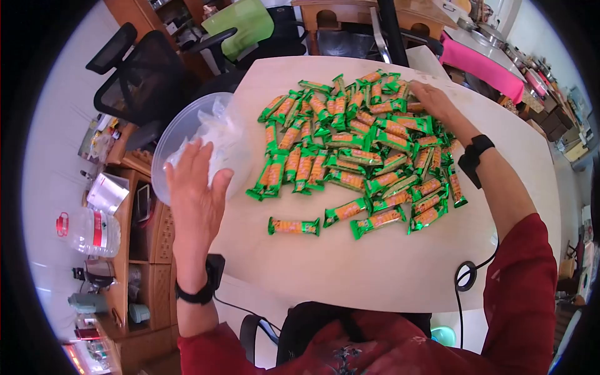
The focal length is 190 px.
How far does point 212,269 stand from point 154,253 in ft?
3.289

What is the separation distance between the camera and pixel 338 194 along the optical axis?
1.087ft

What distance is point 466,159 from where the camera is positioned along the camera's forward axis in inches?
9.78

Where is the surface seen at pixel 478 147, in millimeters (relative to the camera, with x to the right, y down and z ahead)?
(247, -76, 200)

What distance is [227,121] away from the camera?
0.342 m

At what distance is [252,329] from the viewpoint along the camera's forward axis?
39.3 cm

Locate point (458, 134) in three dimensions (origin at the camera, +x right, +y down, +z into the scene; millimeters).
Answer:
(231, -102, 230)

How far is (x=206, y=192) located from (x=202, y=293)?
0.153m

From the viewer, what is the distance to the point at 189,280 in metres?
0.198

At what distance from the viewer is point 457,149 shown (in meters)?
0.318

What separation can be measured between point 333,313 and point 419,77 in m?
0.665

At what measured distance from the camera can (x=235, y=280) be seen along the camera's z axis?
13.75 inches

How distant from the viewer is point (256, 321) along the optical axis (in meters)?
0.410

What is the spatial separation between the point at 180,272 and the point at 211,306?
0.094 metres

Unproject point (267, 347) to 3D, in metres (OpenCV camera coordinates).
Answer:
(-0.272, 0.858, 0.830)

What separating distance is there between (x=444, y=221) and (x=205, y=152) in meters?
0.402

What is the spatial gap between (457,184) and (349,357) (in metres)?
0.359

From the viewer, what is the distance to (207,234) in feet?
0.668

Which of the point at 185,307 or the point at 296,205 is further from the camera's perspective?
the point at 296,205
